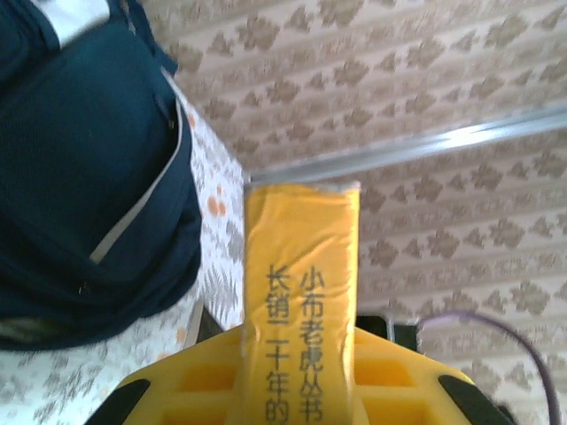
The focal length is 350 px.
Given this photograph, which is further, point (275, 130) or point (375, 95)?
point (275, 130)

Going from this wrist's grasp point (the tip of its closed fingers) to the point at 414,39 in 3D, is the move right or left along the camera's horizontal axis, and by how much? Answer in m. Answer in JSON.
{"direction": "right", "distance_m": 0.219}

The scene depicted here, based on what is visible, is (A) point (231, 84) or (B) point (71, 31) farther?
(A) point (231, 84)

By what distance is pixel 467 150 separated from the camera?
0.848 meters

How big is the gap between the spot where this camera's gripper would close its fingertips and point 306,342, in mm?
41

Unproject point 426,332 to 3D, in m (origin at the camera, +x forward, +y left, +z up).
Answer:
(0.729, -0.297, -0.254)

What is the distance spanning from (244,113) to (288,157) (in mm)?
204

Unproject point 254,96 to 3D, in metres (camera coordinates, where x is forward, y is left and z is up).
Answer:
(0.684, 0.063, 0.232)

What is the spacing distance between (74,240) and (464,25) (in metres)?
0.653

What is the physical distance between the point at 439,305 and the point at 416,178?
12.20 inches

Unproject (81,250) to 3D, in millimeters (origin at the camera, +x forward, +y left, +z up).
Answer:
(233, 140, -25)

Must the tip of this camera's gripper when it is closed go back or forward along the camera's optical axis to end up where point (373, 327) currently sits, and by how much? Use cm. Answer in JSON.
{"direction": "forward", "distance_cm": 15.0}

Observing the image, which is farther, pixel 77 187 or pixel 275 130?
pixel 275 130

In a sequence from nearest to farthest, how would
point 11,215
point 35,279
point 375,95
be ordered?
point 11,215 → point 35,279 → point 375,95

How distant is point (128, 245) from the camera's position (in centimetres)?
27.6

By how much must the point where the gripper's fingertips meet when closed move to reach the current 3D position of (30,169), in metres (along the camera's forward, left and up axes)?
(0.117, 0.159, 0.061)

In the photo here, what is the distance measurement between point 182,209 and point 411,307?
580 mm

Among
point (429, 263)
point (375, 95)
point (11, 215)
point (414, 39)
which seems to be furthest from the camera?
point (429, 263)

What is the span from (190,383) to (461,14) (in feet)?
2.216

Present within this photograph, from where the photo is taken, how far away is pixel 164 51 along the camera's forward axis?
566mm

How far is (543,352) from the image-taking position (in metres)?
0.662

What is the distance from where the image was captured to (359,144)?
87.4 centimetres

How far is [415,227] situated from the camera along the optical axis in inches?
32.11

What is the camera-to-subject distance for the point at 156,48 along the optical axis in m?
0.520

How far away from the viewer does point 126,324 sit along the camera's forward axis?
0.970ft

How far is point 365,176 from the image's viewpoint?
2.948ft

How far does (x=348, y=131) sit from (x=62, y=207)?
0.688 m
